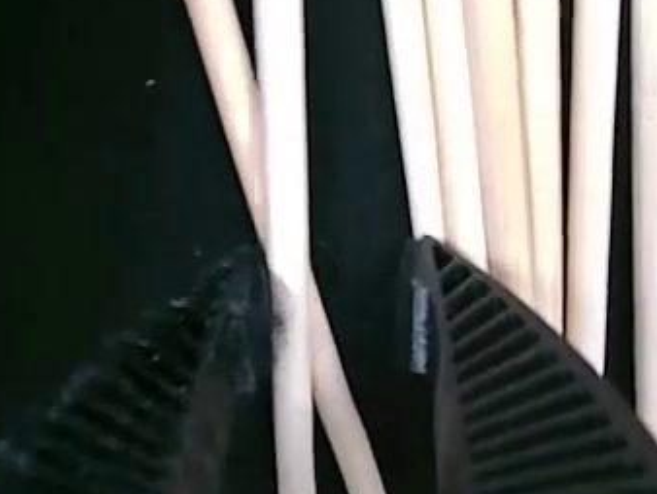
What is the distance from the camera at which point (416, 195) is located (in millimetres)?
123

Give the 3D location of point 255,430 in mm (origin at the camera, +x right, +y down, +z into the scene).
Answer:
(-11, 28, 140)

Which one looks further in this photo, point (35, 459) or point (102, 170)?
point (102, 170)

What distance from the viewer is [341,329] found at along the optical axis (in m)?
0.13

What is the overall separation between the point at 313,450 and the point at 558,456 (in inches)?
2.21

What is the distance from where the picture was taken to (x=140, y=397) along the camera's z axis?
3.99 inches

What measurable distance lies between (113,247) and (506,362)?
0.06 metres

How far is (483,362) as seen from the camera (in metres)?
0.10

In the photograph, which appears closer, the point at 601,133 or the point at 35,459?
the point at 35,459

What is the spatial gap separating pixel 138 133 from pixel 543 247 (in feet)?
0.20

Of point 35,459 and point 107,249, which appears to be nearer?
point 35,459

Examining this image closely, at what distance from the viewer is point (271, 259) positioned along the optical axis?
0.414 ft

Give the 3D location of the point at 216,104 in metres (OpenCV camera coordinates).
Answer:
(-0.015, -0.019, 0.117)

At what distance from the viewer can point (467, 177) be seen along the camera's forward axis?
0.12 meters

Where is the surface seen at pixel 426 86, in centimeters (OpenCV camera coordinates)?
(1.3, -2.1, 11.6)

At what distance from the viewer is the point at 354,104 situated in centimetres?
11.8

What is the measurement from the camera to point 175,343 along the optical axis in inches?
4.31

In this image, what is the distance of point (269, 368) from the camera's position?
132 mm

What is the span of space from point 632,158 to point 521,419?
47mm

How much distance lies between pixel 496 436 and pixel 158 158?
5.7 cm

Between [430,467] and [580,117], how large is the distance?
61mm
